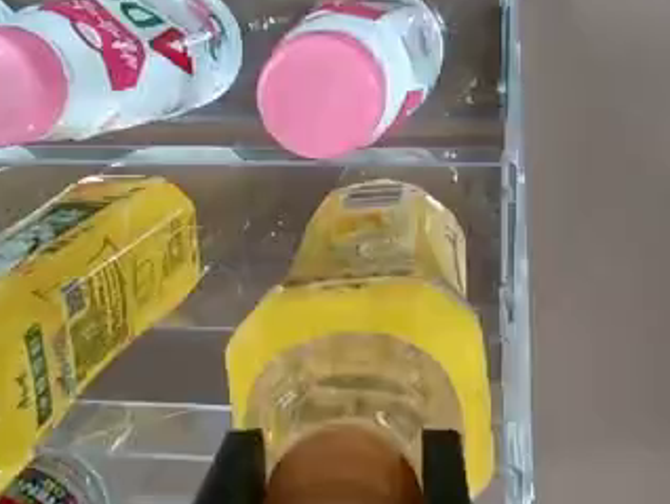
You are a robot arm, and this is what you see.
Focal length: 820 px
The distance from the camera to pixel (428, 363) is 17.6 cm.
Of the two, pixel (635, 55) and pixel (95, 207), the farther is pixel (635, 55).
The estimated distance from pixel (426, 239) to pixel (416, 260) is 3.5 cm.
The distance between the lens and pixel (416, 260) is 23.0 cm.
Seen from the camera, pixel (104, 24) lies at a depth of 31.1 cm.
Pixel (635, 55) and pixel (104, 24) are 27.0 cm apart.
Measured from the camera, pixel (426, 239) is 26.3 cm away.
The real-world distance between pixel (428, 363) and pixel (95, 207) is approximately 20.2 cm.
